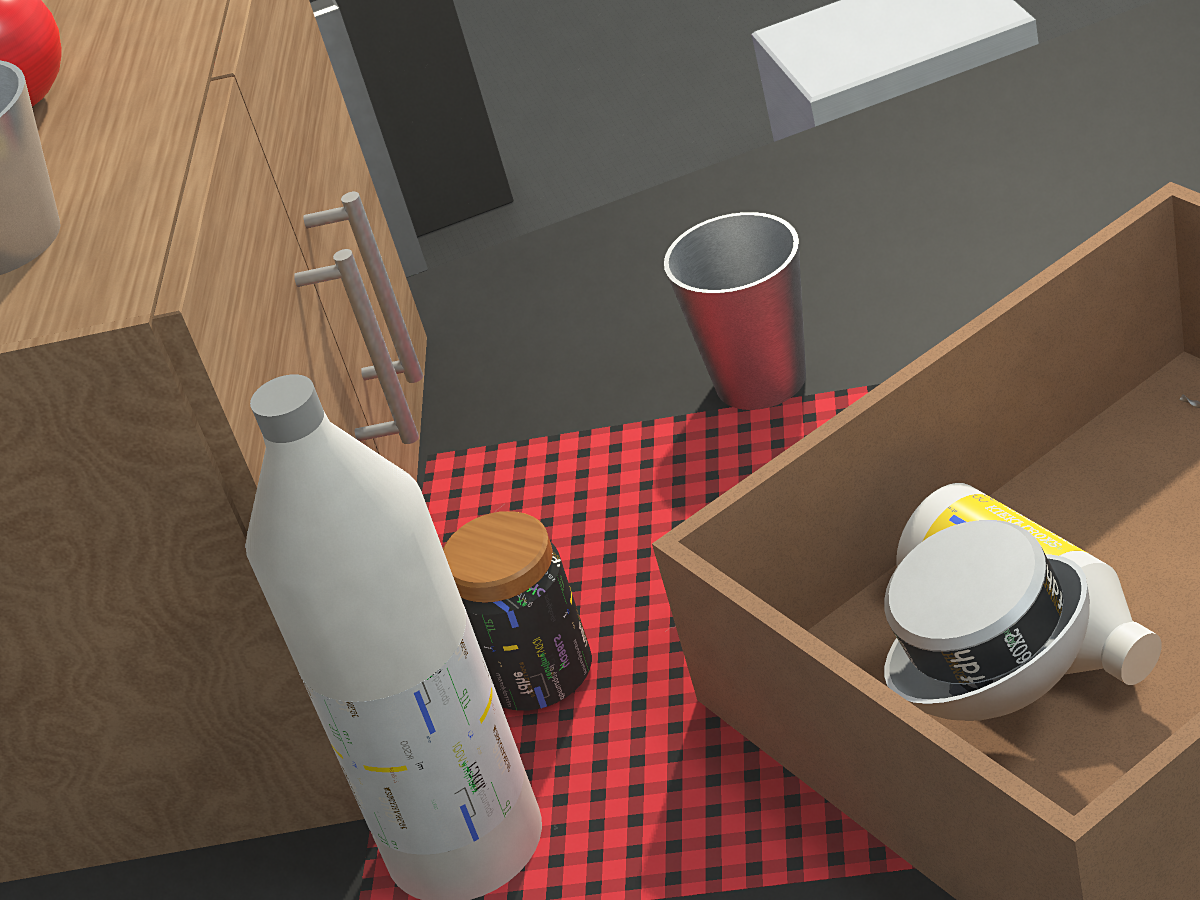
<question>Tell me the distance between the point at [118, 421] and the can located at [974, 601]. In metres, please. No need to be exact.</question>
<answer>0.42</answer>
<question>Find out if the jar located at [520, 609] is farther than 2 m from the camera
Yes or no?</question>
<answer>No.</answer>
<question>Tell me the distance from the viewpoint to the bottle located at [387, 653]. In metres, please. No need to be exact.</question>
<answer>1.03</answer>
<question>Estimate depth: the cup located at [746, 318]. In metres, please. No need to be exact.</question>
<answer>1.34</answer>
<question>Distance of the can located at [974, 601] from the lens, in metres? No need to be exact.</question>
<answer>1.07</answer>
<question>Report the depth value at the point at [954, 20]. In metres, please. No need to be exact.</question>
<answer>2.63</answer>
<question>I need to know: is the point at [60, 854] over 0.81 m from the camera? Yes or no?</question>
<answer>Yes.</answer>
